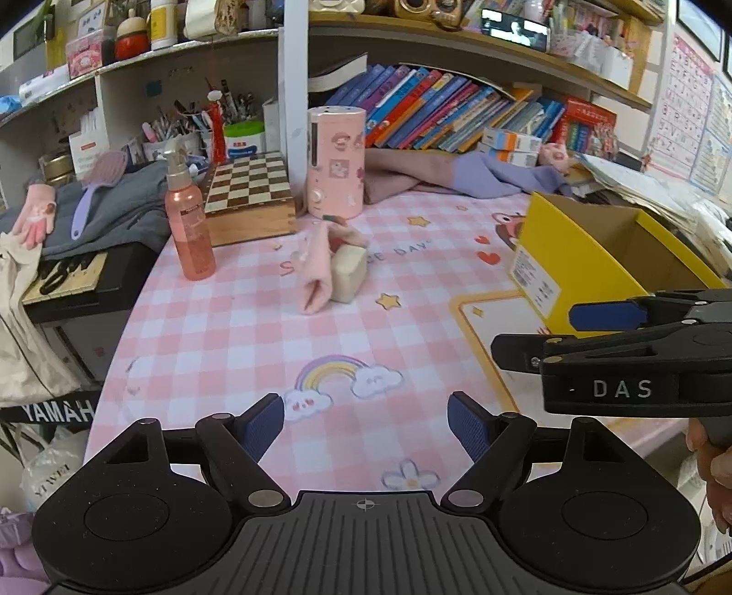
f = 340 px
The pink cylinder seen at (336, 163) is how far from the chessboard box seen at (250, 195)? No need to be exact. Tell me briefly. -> I'd say 13 cm.
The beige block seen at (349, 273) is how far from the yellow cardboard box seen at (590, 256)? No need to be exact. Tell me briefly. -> I'd say 23 cm.
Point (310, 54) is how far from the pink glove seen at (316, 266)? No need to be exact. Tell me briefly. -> I'd say 66 cm.
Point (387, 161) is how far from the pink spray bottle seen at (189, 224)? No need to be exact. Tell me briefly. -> I'd say 38 cm.
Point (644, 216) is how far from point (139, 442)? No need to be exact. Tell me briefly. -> I'd say 59 cm.
